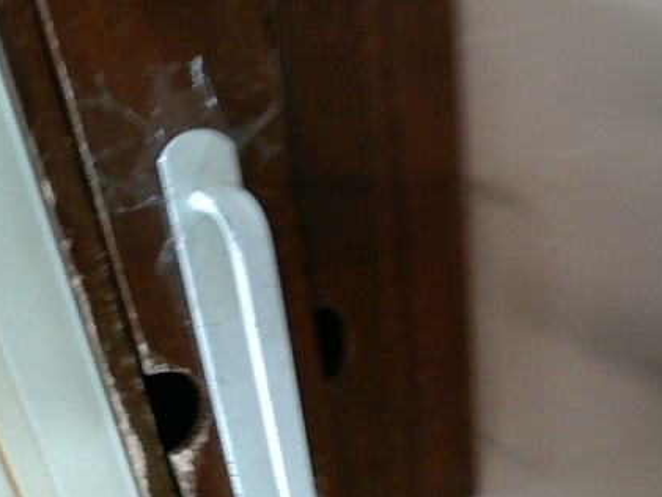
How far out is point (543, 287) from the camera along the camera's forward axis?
12.90 inches

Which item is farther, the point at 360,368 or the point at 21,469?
the point at 360,368

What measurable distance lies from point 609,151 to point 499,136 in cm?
6.3

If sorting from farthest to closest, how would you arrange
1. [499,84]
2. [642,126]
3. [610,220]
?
[499,84], [610,220], [642,126]

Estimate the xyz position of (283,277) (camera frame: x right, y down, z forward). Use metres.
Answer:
(-0.021, 0.013, 0.276)

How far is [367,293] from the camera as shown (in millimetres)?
318

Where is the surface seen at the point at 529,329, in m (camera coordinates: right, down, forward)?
(0.115, 0.047, 0.345)

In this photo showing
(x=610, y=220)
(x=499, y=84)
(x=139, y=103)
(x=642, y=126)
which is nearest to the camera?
(x=139, y=103)

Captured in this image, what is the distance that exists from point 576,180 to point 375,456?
0.19 meters

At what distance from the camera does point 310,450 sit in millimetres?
311

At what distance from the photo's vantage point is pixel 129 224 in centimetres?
23.3

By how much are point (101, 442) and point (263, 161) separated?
5.37 inches

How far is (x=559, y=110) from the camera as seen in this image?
0.29 m

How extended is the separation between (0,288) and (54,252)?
2.2 centimetres

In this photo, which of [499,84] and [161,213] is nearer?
[161,213]

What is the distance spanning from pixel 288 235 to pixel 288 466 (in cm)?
10.2

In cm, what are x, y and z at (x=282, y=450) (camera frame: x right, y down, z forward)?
(-2.1, 8.8, 26.0)

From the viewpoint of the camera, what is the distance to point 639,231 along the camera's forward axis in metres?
0.27

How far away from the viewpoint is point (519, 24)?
11.43 inches

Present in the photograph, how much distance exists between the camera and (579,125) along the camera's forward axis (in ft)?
0.92

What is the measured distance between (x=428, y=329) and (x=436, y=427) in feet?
0.24

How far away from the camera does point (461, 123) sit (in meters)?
0.34

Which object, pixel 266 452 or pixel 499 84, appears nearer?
pixel 266 452
